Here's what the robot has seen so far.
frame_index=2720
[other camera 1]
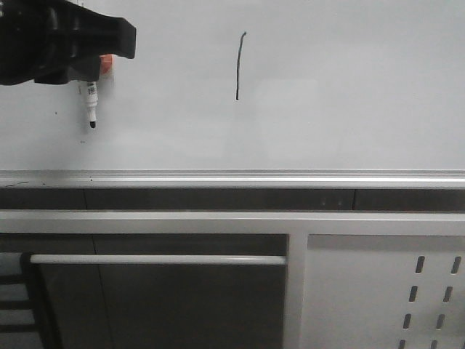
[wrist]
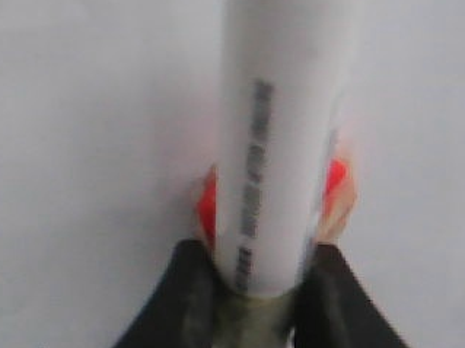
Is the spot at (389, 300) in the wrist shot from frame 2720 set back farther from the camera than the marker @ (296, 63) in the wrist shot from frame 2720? yes
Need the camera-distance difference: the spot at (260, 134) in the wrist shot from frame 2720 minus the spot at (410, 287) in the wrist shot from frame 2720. approximately -3.3 in
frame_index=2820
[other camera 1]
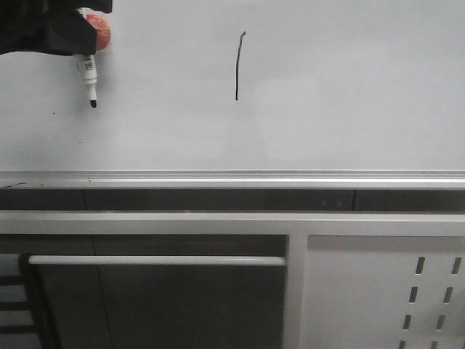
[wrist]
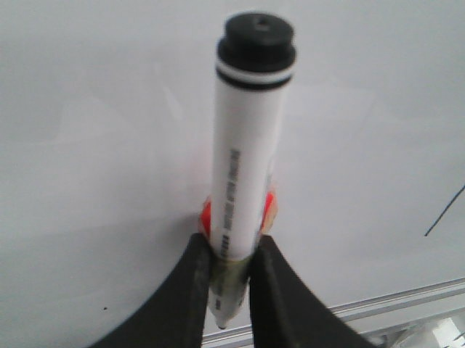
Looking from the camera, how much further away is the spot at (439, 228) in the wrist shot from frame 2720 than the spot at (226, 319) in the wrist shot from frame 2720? approximately 1.4 in
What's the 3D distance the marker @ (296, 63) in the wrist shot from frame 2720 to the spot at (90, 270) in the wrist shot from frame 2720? approximately 3.3 in
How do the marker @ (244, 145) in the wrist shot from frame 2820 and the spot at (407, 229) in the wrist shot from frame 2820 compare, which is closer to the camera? the marker @ (244, 145) in the wrist shot from frame 2820
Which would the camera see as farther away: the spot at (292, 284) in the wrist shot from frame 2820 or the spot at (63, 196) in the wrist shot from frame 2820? the spot at (63, 196) in the wrist shot from frame 2820
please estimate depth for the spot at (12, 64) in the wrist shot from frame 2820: approximately 3.3 in
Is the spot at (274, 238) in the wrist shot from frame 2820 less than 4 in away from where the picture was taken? no
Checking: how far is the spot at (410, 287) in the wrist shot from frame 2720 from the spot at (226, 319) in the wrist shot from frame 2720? approximately 2.6 in
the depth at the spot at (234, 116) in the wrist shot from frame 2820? approximately 2.6 in
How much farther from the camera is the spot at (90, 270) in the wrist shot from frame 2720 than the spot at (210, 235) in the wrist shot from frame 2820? 1.5 in
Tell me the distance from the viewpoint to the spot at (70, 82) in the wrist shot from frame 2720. approximately 4.1 in
